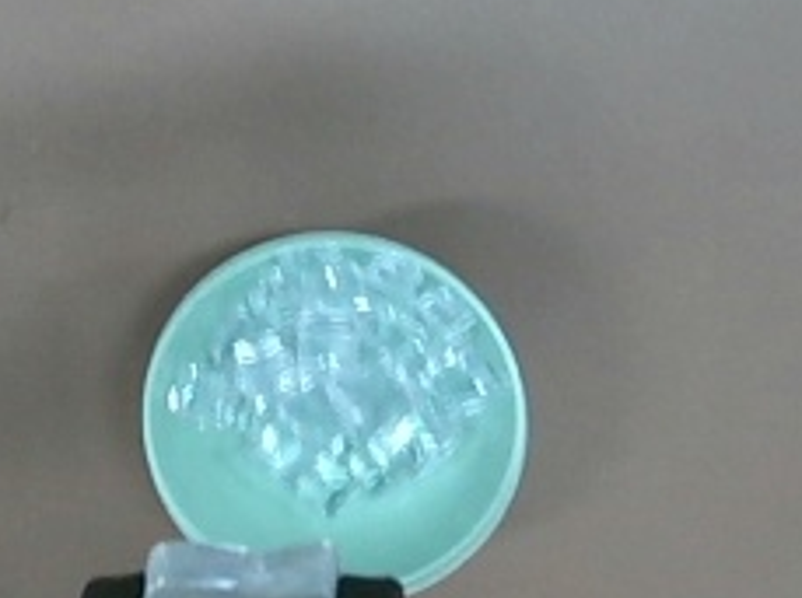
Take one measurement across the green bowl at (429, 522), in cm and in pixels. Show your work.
Physical size ≈ 13.4 cm
Edges: (151, 358), (523, 443)
Apparent size = √((523 − 151)² + (443 − 358)²) = 382 px
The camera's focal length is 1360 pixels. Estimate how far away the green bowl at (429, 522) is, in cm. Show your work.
Depth = focal length × physical size / apparent size = 1360 × 13.4 / 382 = 47.7 cm
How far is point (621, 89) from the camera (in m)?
0.50
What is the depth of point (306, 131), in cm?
51.1
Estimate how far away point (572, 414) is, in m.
0.52
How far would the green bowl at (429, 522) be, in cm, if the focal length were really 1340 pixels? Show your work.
Depth = focal length × physical size / apparent size = 1340 × 13.4 / 382 = 47.0 cm
